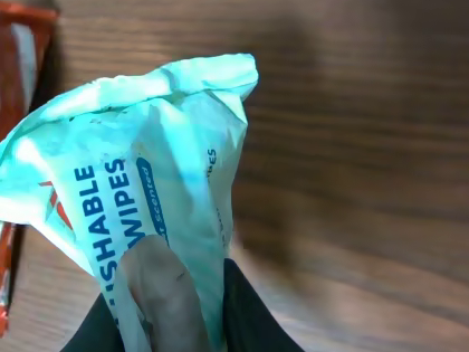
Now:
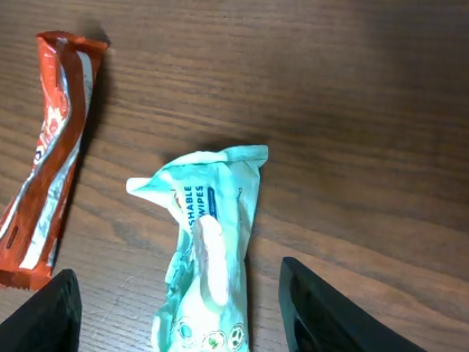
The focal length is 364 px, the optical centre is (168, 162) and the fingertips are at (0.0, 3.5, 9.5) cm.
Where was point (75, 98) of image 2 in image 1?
[7, 87]
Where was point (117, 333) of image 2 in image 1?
out of view
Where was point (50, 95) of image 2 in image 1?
out of view
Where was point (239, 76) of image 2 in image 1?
[229, 39]
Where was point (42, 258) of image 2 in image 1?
out of view
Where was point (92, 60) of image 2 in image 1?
[35, 35]
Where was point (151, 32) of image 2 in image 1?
out of view
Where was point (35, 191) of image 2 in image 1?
out of view
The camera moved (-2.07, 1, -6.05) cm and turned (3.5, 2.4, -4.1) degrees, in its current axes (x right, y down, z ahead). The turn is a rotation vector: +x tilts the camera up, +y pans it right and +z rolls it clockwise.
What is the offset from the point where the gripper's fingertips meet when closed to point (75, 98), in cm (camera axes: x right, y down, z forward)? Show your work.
Same point in image 1: (7, 87)
Lens distortion: small
Without the rotation = (7, 87) rotated by (-3.5, -2.4, 4.1) degrees = (-4, 97)
Disparity in x = -4 - 75 = -79 px
Pixels from centre = -4 - 168 = -172 px
Depth = (focal length * move right - pixels from centre * move ahead) / disparity = (364 * (-2.07) - (-172) * (-6.05)) / (-79) = (-753.48 - 1040.6) / (-79) = -1794.08 / (-79) = 22.7 cm
Right of the camera = (x - centre x) * depth / focal length = (75 - 168) * 22.7 / 364 = -5.8 cm
Down from the camera = (y - centre y) * depth / focal length = (98 - 162) * 22.7 / 364 = -4.0 cm
Offset = (right, down, depth) - fingertips = (-5.8, -4.0, 22.7) - (0.0, 3.5, 9.5) = (-5.8, -7.5, 13.2) cm
Is that point where the fingertips would close? no
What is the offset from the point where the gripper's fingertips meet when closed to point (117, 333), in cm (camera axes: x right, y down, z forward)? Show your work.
Same point in image 1: out of view, so can't triangulate
Depth by eye ~ 22.6 cm
Right of the camera = (x - centre x) * depth / focal length = (117 - 168) * 22.6 / 364 = -3.2 cm
Down from the camera = (y - centre y) * depth / focal length = (333 - 162) * 22.6 / 364 = 10.6 cm
Offset = (right, down, depth) - fingertips = (-3.2, 10.6, 22.6) - (0.0, 3.5, 9.5) = (-3.2, 7.1, 13.1) cm
Is that point where the fingertips would close? no
